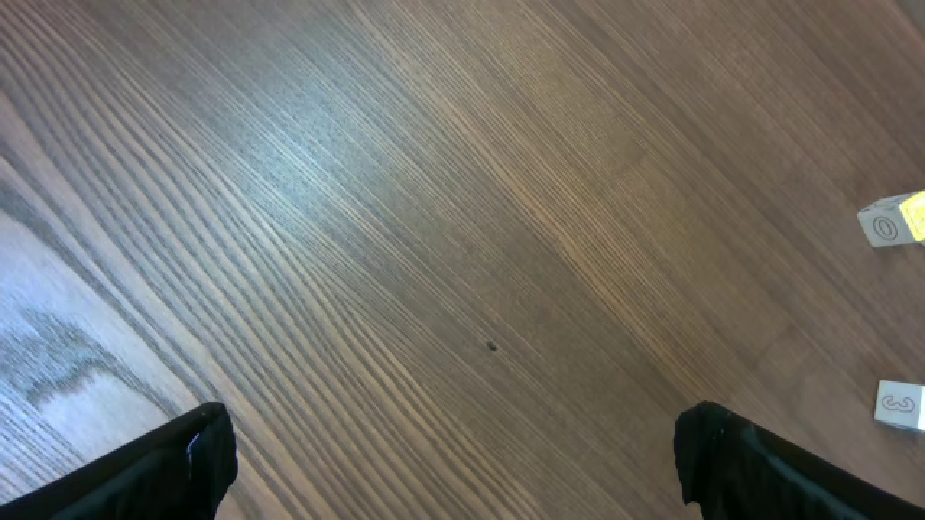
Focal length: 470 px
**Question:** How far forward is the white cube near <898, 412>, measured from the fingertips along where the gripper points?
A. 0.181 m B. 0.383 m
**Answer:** A

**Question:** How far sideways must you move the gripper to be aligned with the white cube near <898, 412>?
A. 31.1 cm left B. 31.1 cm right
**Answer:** B

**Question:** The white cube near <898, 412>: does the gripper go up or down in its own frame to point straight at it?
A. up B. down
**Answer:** B

